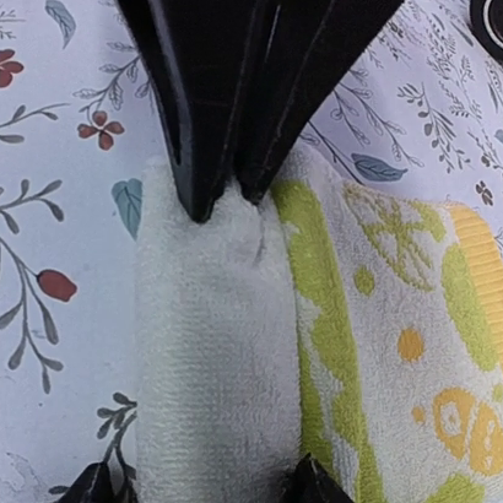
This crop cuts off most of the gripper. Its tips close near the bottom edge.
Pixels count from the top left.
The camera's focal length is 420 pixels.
lateral gap from the gripper to the lemon-print towel at (422, 417)	right by 7.2 cm
forward distance from the jaw tips along the gripper's pointing direction to the lemon-print towel at (422, 417)	2.2 cm
